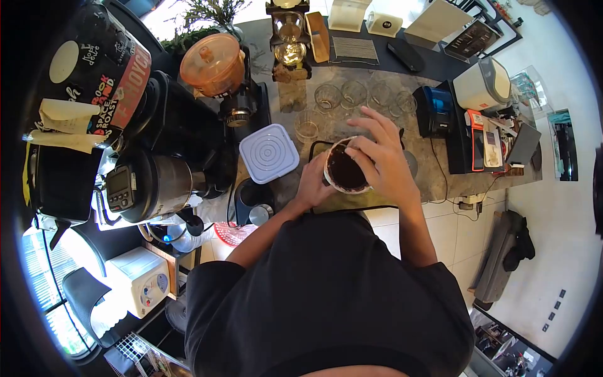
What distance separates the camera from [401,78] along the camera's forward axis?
1.932 ft

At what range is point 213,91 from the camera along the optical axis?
0.257 metres

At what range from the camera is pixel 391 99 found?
0.576 m

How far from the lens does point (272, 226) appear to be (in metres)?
0.454

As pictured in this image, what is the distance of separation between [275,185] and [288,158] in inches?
7.69

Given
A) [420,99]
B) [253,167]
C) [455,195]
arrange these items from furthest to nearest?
1. [455,195]
2. [420,99]
3. [253,167]

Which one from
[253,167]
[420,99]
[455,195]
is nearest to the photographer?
[253,167]

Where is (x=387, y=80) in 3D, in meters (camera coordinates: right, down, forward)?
(0.265, -0.392, 0.579)

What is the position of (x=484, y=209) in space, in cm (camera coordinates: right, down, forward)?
(208.0, 24.1, 165.7)

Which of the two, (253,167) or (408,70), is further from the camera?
(408,70)

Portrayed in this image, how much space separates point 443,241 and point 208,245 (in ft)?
7.545

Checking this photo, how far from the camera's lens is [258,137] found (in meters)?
0.379

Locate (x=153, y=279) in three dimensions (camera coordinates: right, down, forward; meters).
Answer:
(-1.054, 0.590, 0.831)

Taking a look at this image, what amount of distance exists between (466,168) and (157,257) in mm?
1734

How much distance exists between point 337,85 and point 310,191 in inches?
14.53

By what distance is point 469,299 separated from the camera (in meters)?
1.801

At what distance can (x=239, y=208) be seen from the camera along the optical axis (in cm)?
56.5

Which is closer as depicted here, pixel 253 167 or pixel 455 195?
pixel 253 167

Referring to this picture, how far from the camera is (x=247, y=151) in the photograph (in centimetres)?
37.8

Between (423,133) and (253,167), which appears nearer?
(253,167)

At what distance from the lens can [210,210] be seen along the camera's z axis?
1.825ft

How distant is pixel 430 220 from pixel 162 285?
232.0cm

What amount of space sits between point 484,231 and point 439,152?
2093 mm
